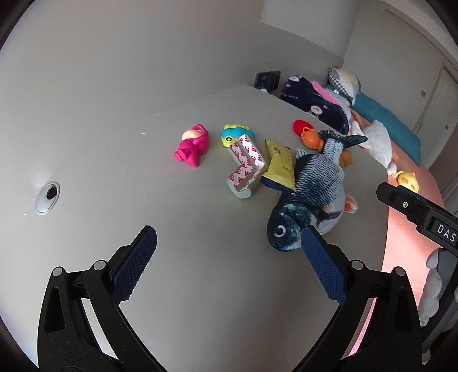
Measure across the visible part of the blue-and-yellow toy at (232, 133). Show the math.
True size ≈ 4.9 cm
Opposite edges: (221, 137), (250, 129)
Size in pixels = √((250 − 221)² + (137 − 129)²) = 30 px
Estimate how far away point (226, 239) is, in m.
0.187
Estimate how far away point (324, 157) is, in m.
0.237
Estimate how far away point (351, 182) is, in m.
0.277
